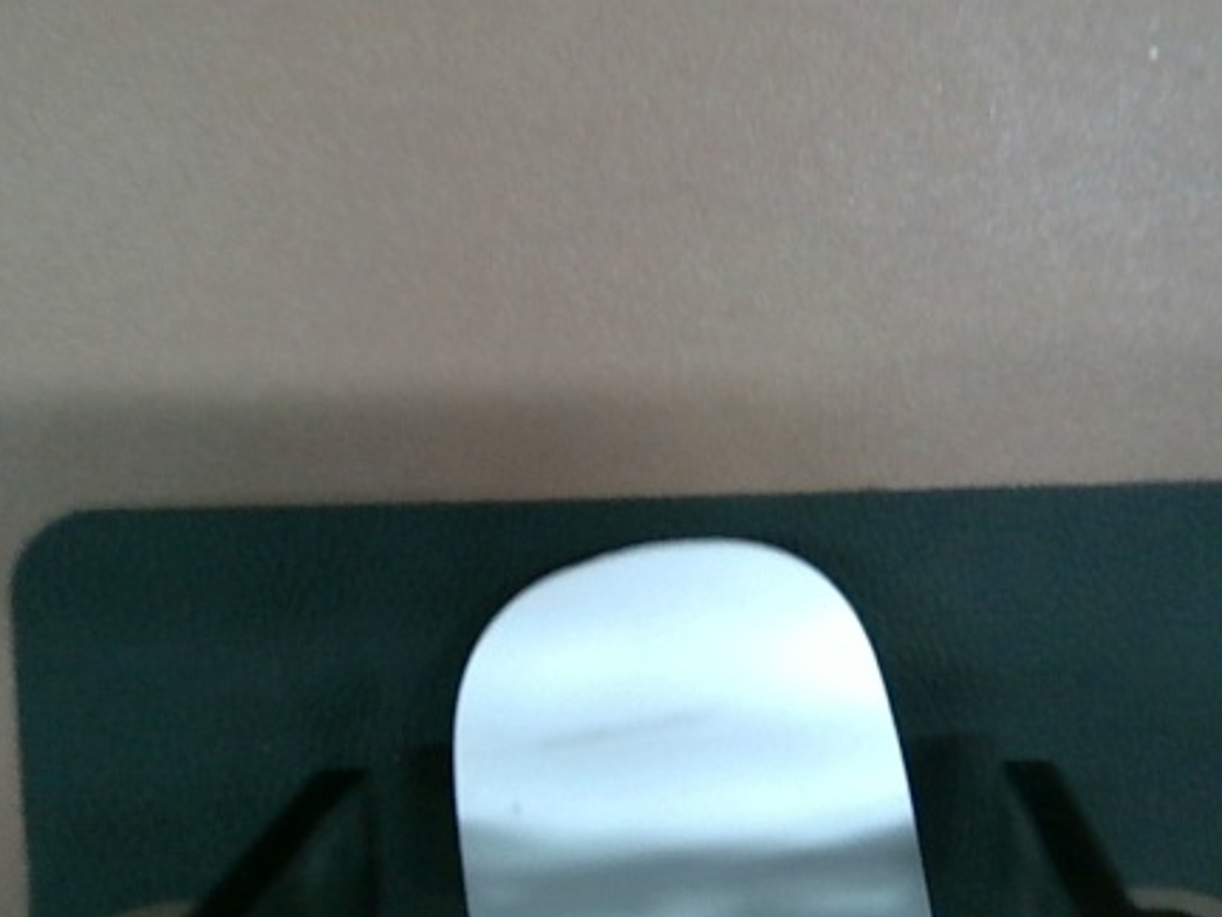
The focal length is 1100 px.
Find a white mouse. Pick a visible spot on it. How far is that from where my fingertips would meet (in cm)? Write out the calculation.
Where the fingertips would meet: at (692, 789), depth: about 16.4 cm
White mouse: at (697, 788), depth: about 14.0 cm
Forward = object depth - fingertip depth = 14.0 - 16.4 = -2.4 cm
Right of the fingertips: about 0.2 cm
Down from the fingertips: about -0.9 cm
Distance = sqrt(forward^2 + right^2 + down^2) = sqrt((-2.4)^2 + 0.2^2 + (-0.9)^2) = 2.6 cm
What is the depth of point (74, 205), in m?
0.145
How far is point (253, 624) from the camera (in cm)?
15.0
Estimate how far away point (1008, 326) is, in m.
0.155
